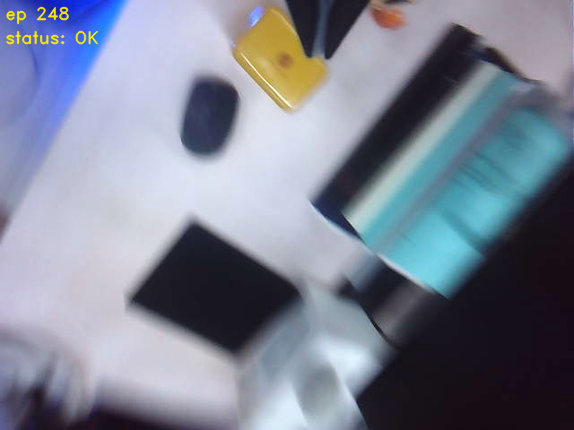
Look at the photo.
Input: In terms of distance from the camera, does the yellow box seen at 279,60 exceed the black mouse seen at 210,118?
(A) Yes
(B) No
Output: B
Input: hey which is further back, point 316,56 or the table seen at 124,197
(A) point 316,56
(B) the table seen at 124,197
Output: B
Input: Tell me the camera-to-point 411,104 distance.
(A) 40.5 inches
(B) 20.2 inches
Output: B
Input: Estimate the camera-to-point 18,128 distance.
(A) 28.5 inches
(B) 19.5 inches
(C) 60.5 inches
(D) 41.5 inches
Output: B
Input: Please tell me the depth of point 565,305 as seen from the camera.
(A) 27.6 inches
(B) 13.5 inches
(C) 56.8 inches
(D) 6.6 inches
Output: B
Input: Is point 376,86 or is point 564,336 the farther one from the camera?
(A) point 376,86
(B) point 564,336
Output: A
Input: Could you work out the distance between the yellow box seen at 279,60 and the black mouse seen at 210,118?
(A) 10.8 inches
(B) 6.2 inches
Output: B
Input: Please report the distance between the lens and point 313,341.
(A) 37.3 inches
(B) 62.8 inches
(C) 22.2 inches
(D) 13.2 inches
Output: C
